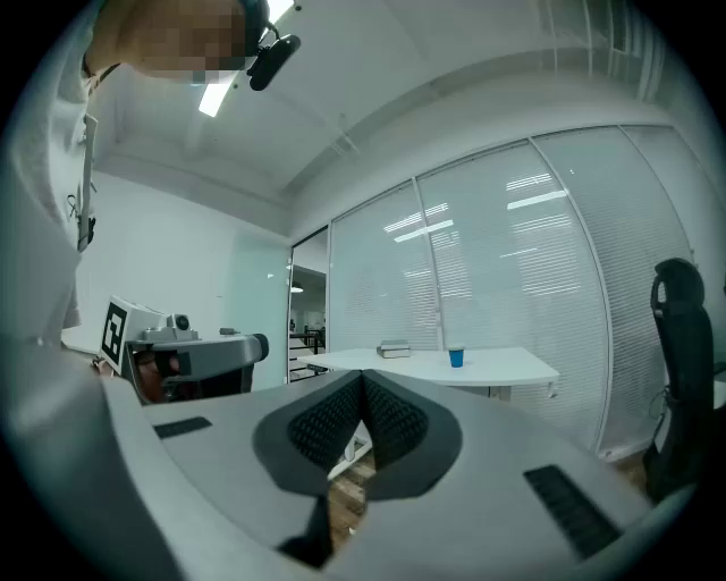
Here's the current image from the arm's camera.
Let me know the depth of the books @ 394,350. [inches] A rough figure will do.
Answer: Around 37 inches.
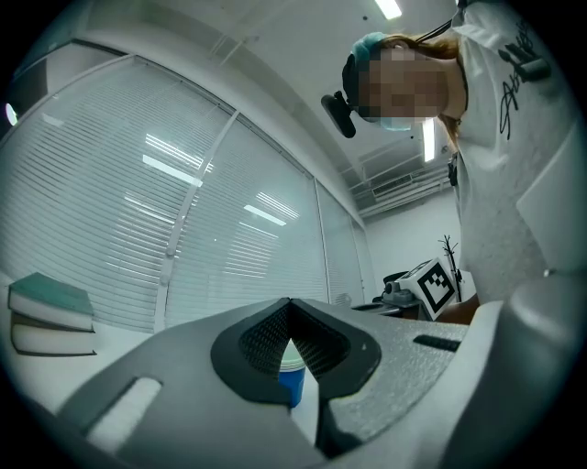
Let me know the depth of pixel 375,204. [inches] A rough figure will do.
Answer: Around 120 inches.
